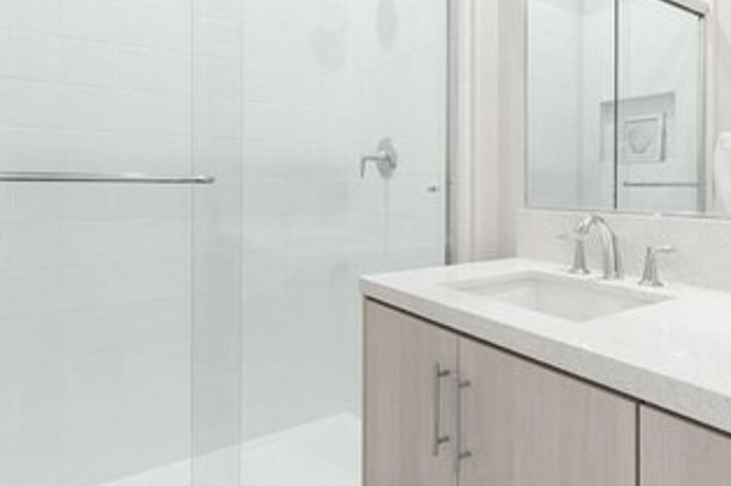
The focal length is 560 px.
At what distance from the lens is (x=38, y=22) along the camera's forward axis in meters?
1.75

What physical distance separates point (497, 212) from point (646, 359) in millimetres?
1024

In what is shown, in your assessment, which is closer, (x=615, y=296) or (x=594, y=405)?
(x=594, y=405)

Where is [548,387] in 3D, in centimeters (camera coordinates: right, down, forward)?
(25, 19, 73)

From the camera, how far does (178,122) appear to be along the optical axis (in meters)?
1.85

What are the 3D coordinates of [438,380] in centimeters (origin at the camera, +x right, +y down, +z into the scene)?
(14, 23, 97)

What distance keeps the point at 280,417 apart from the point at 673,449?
1.52 meters

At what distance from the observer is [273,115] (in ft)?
6.05

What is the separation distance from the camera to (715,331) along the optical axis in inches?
28.0

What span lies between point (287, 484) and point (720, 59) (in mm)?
1523

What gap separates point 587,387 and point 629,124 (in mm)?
762

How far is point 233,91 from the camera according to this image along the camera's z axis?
5.74 ft

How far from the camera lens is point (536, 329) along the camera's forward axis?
0.76 meters

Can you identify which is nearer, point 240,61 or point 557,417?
point 557,417

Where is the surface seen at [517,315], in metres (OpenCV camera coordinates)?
(0.24, 0.11, 0.84)

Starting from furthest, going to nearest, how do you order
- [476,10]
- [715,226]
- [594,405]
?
[476,10], [715,226], [594,405]

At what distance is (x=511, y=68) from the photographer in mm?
1525

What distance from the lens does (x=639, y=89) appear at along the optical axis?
115 centimetres

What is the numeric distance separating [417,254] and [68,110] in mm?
1133

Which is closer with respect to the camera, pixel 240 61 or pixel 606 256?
pixel 606 256

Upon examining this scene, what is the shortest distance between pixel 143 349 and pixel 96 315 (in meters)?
0.17

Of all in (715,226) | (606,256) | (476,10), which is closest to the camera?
(715,226)

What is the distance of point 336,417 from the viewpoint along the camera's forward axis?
1.93 meters
